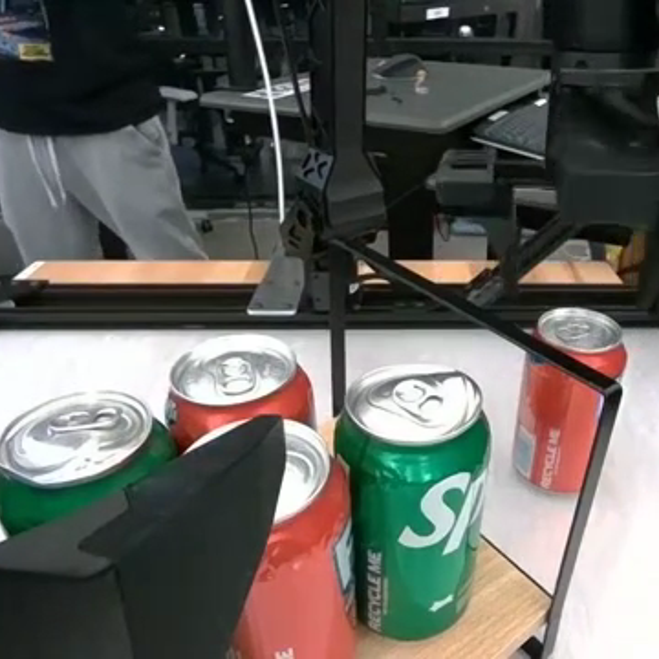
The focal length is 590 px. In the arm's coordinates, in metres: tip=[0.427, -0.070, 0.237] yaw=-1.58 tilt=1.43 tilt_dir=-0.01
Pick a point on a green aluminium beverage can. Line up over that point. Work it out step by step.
Green aluminium beverage can: at (410, 427)
Spot straight below the gripper: below the picture
Gap right in the picture ~ -0.011 m
Gap up in the picture ~ 0.093 m
Picture right, in the arm's axes = (cos(yaw), sin(yaw)) = (cos(-1.58), sin(-1.58)) = (-0.009, -1.000)
Picture up, in the arm's axes = (-sin(yaw), cos(yaw)) = (1.000, -0.009)
Move = gap right * picture right + gap up * picture up = -0.011 * (-0.009, -1.000) + 0.093 * (1.000, -0.009) = (0.093, 0.010) m
New position = tip + move = (0.427, -0.070) + (0.093, 0.010) = (0.520, -0.060) m
Distance to move = sqrt(0.093**2 + 0.010**2) = 0.094 m
Lined up already (within 0.02 m)? 0.094 >= 0.02, so no
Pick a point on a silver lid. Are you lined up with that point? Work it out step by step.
Silver lid: at (77, 436)
Spot straight below the gripper: below the picture
Gap right in the picture ~ -0.133 m
Gap up in the picture ~ 0.083 m
Picture right, in the arm's axes = (cos(yaw), sin(yaw)) = (cos(-1.58), sin(-1.58)) = (-0.009, -1.000)
Picture up, in the arm's axes = (-sin(yaw), cos(yaw)) = (1.000, -0.009)
Move = gap right * picture right + gap up * picture up = -0.133 * (-0.009, -1.000) + 0.083 * (1.000, -0.009) = (0.084, 0.132) m
New position = tip + move = (0.427, -0.070) + (0.084, 0.132) = (0.511, 0.062) m
Distance to move = sqrt(0.084**2 + 0.132**2) = 0.156 m
Lined up (within 0.02 m)? 0.156 >= 0.02, so no
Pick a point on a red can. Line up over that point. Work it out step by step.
Red can: at (240, 381)
Spot straight below the gripper: below the picture
Gap right in the picture ~ -0.084 m
Gap up in the picture ~ 0.126 m
Picture right, in the arm's axes = (cos(yaw), sin(yaw)) = (cos(-1.58), sin(-1.58)) = (-0.009, -1.000)
Picture up, in the arm's axes = (-sin(yaw), cos(yaw)) = (1.000, -0.009)
Move = gap right * picture right + gap up * picture up = -0.084 * (-0.009, -1.000) + 0.126 * (1.000, -0.009) = (0.127, 0.083) m
New position = tip + move = (0.427, -0.070) + (0.127, 0.083) = (0.554, 0.013) m
Distance to move = sqrt(0.127**2 + 0.083**2) = 0.152 m
Lined up already (within 0.02 m)? 0.152 >= 0.02, so no
